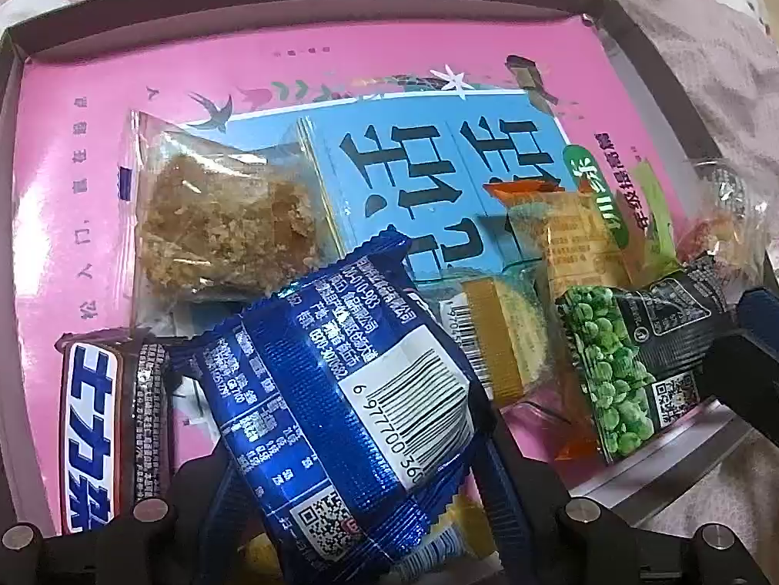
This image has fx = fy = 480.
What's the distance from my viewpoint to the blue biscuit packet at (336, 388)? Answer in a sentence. Relative to the camera, the blue biscuit packet at (336, 388) sits at a depth of 0.093 meters.
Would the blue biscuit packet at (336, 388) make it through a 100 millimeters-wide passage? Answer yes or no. Yes.
